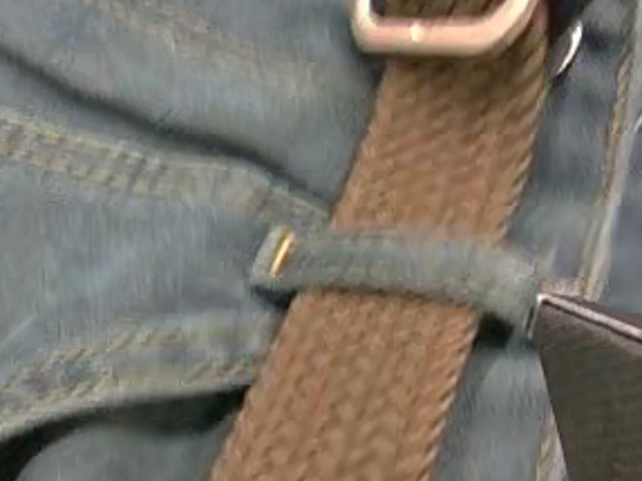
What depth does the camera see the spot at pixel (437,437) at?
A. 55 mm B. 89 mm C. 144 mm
C. 144 mm
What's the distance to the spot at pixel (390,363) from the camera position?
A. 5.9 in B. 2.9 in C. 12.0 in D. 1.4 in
A. 5.9 in
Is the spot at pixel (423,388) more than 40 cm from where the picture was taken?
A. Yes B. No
B. No
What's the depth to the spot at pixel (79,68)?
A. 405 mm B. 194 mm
B. 194 mm
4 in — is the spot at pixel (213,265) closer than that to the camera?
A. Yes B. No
B. No
